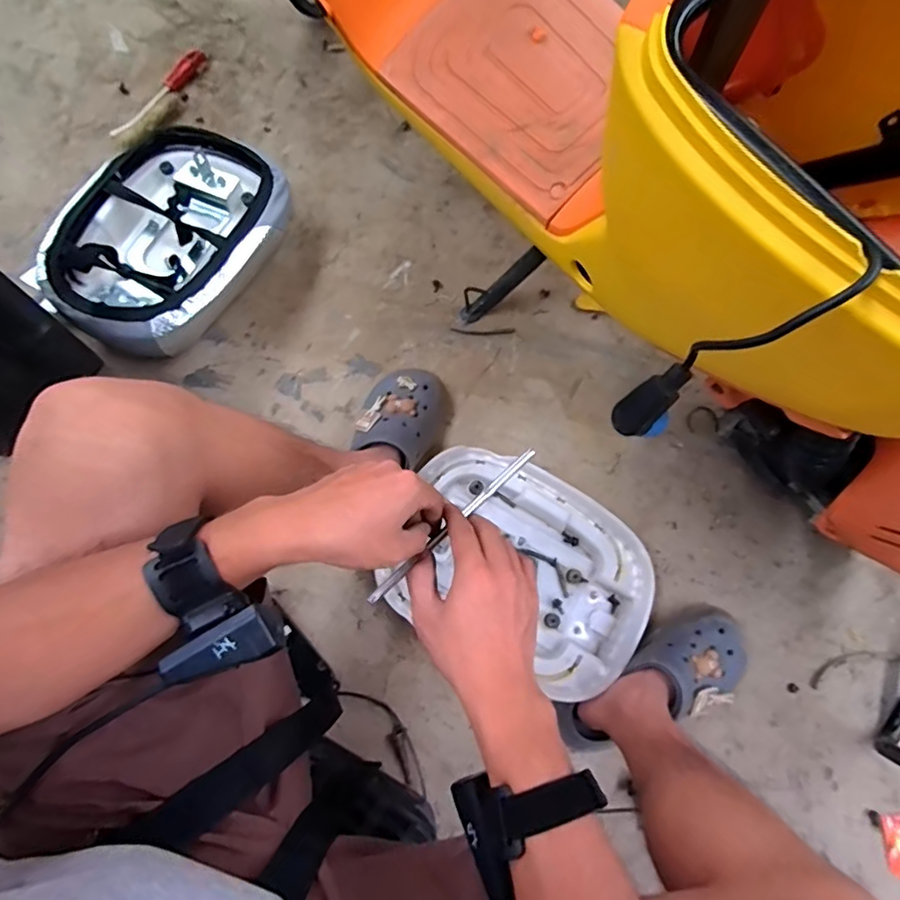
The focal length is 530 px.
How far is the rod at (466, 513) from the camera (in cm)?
43.8
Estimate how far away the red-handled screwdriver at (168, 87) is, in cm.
92.9
